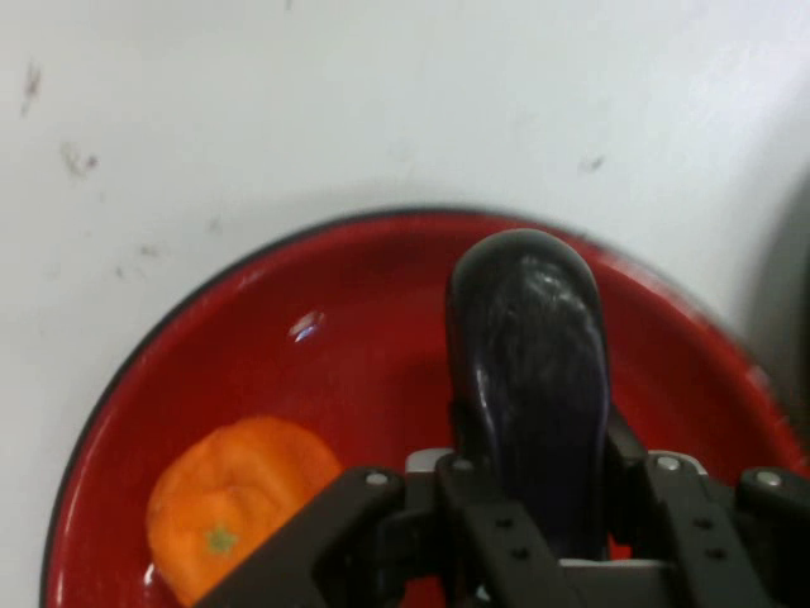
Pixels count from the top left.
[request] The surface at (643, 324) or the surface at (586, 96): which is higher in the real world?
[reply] The surface at (643, 324)
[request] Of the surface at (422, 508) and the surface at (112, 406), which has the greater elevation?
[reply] The surface at (422, 508)
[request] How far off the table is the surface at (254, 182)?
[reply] 0.0 centimeters
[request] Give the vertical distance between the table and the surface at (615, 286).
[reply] 3.2 centimeters
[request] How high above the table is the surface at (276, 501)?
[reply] 5.2 centimeters
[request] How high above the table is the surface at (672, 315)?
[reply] 3.5 centimeters
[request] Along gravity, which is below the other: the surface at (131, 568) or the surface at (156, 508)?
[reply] The surface at (131, 568)
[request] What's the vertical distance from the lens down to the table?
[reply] 27.4 centimeters
